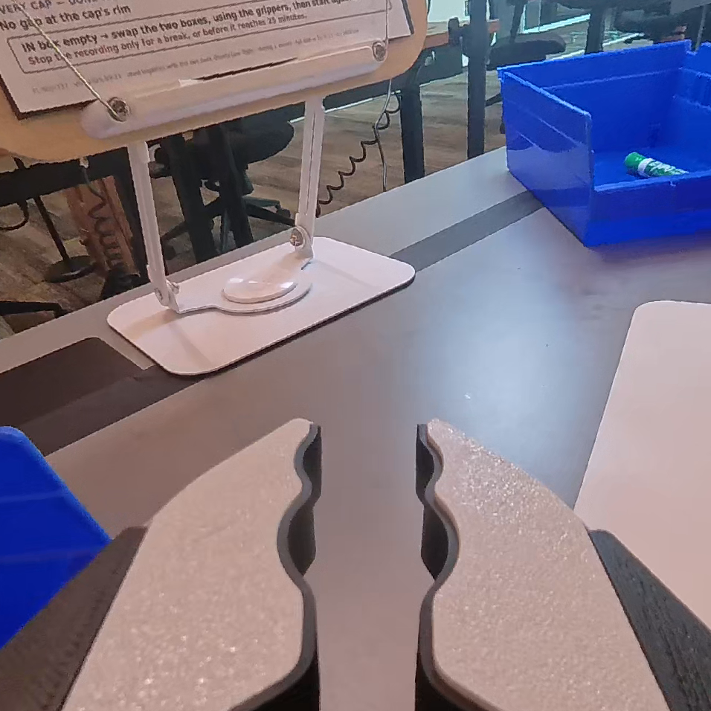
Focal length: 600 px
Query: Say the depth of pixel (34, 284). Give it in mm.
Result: 2834mm.
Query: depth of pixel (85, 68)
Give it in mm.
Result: 362mm.
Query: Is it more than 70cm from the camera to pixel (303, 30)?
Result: Nope.
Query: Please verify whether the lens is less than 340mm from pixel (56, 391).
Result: Nope.
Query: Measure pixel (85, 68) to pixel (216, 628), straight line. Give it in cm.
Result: 36.5cm.
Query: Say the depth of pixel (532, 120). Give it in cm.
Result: 63.2cm.
